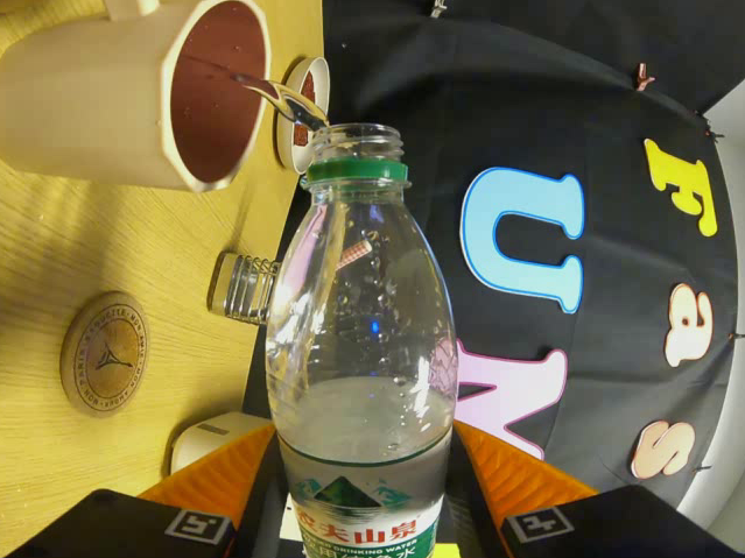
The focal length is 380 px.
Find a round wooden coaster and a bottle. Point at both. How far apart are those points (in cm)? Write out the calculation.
Round wooden coaster: pixel (104, 352), depth: about 20.2 cm
Bottle: pixel (363, 350), depth: about 9.8 cm
Difference across the image: about 17.8 cm
Depth difference = 20.2 - 9.8 = 10.4 cm
Total distance = sqrt(difference across the image^2 + depth difference^2) = sqrt(17.8^2 + 10.4^2) = 20.6 cm
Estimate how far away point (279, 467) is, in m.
0.107
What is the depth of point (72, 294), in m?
0.180
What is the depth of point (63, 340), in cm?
16.8
